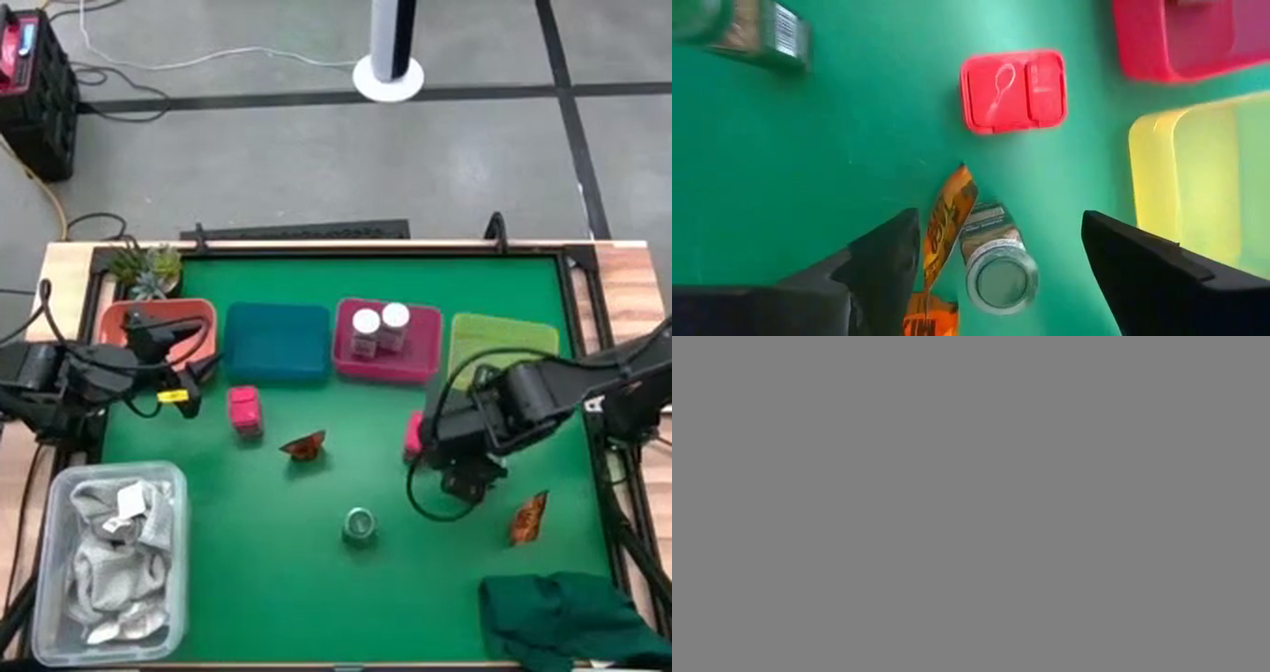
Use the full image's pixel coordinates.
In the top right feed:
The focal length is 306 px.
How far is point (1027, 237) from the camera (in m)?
0.30
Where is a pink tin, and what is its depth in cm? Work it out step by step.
Pixel: (1013, 89)
Endpoints: (961, 96), (1065, 87)
Apparent size = √((1065 - 961)² + (96 - 87)²) = 104 px
Physical size ≈ 6.6 cm
Distance = focal length · physical size / apparent size = 306 · 6.6 / 104 = 19.4 cm
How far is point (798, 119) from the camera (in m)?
0.26
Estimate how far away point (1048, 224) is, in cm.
29.6
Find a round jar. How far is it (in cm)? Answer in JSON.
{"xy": [996, 265], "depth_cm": 17.7}
